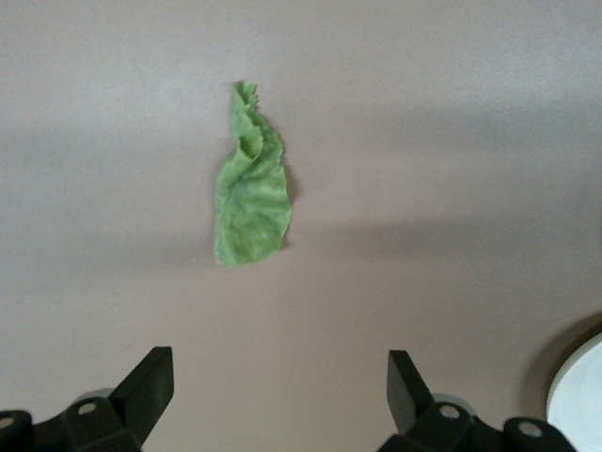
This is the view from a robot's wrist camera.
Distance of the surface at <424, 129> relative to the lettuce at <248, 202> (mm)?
Around 157 mm
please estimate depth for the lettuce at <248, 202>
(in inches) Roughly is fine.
Around 12 in
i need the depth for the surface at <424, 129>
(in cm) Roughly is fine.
Around 30 cm
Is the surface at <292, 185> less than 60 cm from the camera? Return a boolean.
True
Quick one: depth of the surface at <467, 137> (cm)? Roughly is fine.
Around 30 cm
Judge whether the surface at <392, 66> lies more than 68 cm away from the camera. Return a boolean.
False
